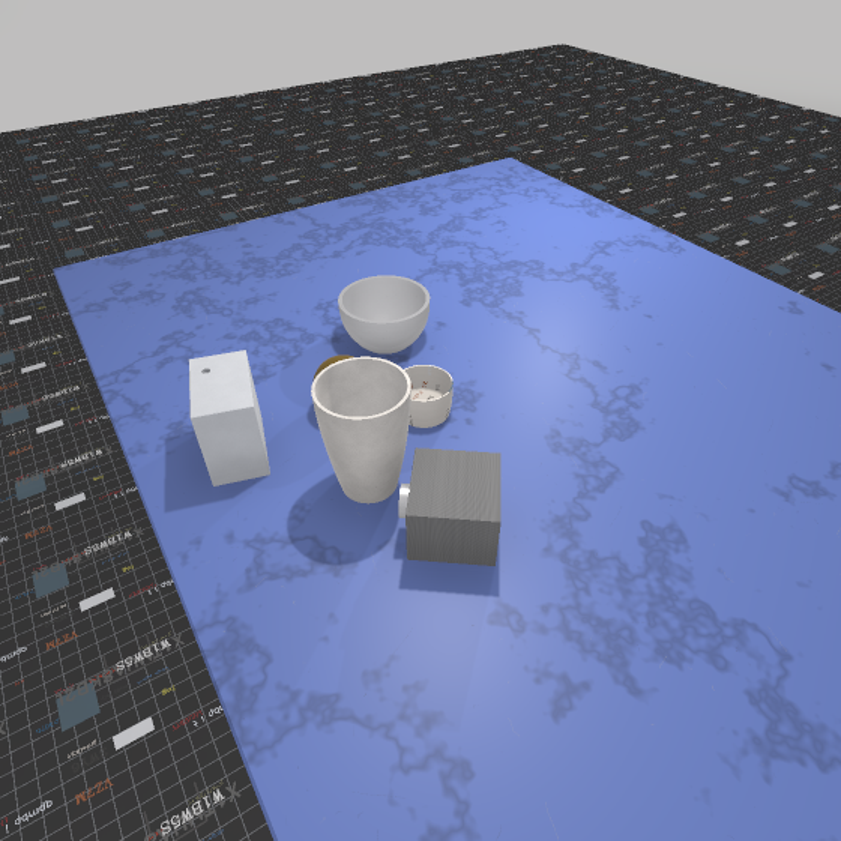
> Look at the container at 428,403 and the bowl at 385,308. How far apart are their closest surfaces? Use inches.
2.1 inches
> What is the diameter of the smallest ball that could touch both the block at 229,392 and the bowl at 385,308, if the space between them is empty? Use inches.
4.8 inches
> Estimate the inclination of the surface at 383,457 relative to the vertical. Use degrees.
7 deg
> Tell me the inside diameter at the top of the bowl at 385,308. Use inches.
3.5 inches
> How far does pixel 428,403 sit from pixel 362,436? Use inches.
4.9 inches
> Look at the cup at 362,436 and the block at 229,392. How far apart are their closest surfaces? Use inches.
2.0 inches
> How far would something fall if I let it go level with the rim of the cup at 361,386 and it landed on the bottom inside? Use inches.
3.9 inches
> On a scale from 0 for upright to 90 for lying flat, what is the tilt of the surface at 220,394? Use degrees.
90 deg
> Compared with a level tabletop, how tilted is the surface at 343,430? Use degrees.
87 deg
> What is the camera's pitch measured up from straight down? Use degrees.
48 deg
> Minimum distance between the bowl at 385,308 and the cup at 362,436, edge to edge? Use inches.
5.1 inches
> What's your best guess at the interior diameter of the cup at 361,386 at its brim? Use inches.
2.7 inches
